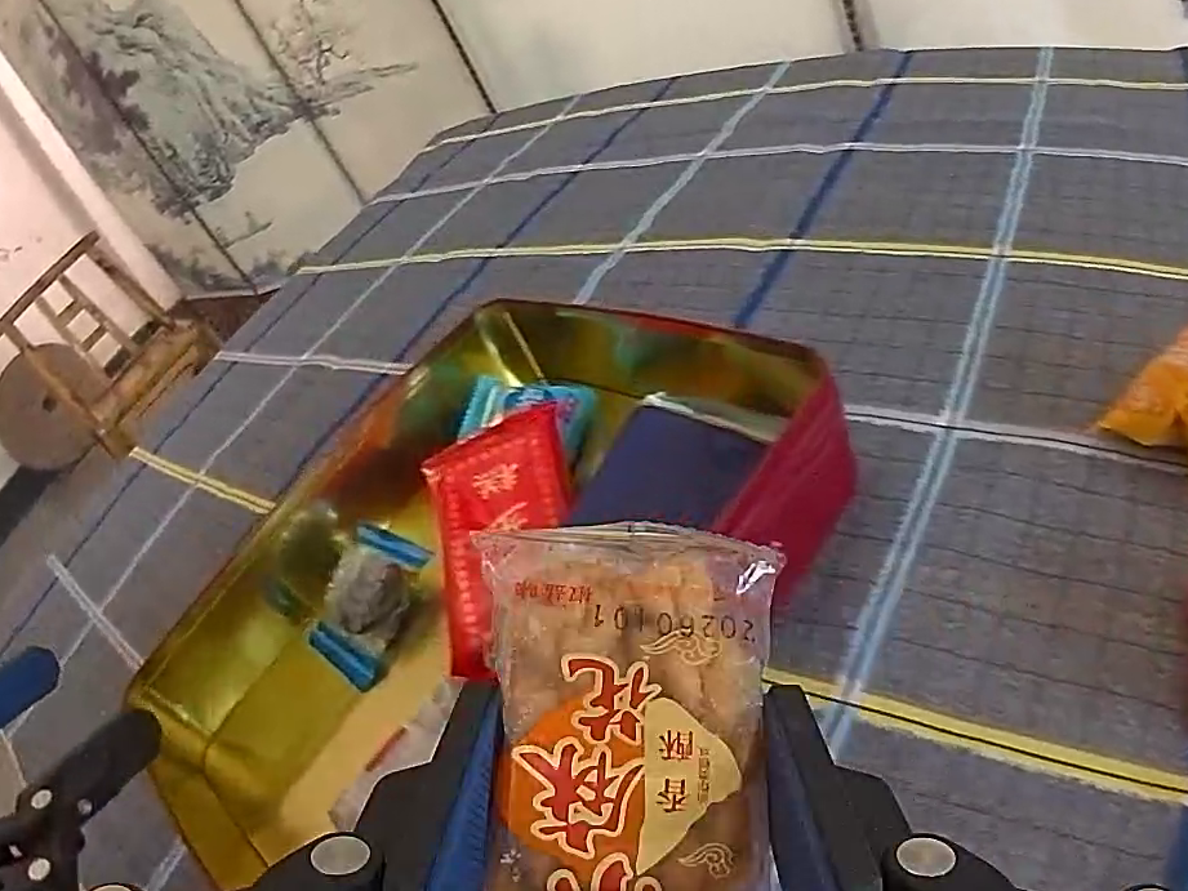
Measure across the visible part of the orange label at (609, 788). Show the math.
Real size ≈ 2.6 cm
Edge pixels: (526, 733), (681, 835)
Size in the image = √((681 - 526)² + (835 - 733)²) = 186 px
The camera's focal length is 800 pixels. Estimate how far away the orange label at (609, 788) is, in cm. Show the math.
Depth = focal length · real size / size in the image = 800 · 2.6 / 186 = 11.2 cm
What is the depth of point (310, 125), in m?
1.219
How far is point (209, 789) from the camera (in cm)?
27.0
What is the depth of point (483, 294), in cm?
46.1
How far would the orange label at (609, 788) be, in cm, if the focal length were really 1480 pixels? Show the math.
Depth = focal length · real size / size in the image = 1480 · 2.6 / 186 = 20.7 cm
